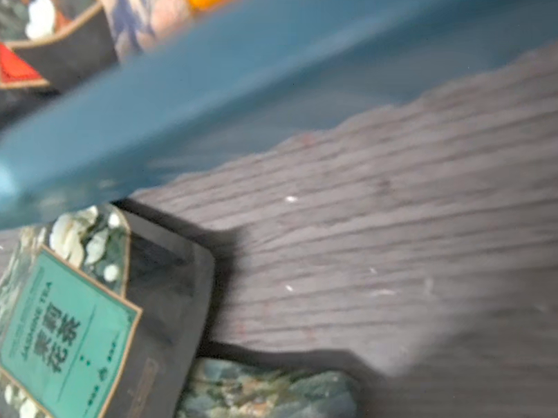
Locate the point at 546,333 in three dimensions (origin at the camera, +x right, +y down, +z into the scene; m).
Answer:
(0.048, 0.021, 0.076)

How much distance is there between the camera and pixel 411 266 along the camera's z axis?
0.09 metres

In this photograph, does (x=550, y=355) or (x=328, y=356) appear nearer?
(x=550, y=355)

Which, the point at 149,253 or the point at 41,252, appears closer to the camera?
the point at 149,253

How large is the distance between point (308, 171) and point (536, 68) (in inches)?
1.94

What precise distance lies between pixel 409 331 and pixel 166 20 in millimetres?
75

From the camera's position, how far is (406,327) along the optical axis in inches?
3.62

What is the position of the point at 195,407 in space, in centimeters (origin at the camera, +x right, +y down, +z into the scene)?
(-1.9, 4.4, 11.1)

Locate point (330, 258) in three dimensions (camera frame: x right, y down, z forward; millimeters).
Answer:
(12, 10, 102)

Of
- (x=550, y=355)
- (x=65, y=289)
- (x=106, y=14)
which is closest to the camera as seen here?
(x=550, y=355)

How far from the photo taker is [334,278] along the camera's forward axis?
0.10 meters

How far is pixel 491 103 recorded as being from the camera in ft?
0.26

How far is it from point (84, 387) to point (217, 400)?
1.50 inches

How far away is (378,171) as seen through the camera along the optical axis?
94mm

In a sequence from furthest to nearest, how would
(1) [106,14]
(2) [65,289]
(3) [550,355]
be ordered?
(2) [65,289] → (1) [106,14] → (3) [550,355]

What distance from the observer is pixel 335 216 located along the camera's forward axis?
0.10m

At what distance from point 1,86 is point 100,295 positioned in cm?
5.2

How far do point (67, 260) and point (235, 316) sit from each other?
51 millimetres

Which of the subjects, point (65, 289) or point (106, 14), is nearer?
point (106, 14)

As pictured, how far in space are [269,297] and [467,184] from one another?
5.3 centimetres

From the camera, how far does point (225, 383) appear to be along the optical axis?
11.1 centimetres

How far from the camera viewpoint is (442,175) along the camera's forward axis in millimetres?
86

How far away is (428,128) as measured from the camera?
0.287ft
